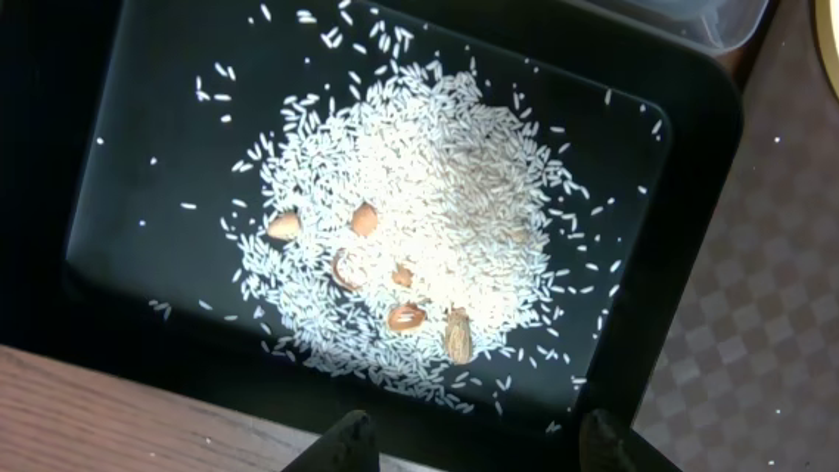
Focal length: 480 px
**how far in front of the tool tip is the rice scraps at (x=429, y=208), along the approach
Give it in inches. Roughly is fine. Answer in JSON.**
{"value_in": 5}

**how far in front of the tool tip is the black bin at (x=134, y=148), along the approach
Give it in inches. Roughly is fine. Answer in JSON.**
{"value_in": 6}

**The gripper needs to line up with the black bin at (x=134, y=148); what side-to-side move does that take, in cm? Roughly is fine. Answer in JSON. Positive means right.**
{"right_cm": -15}

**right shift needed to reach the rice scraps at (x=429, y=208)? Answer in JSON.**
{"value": false}

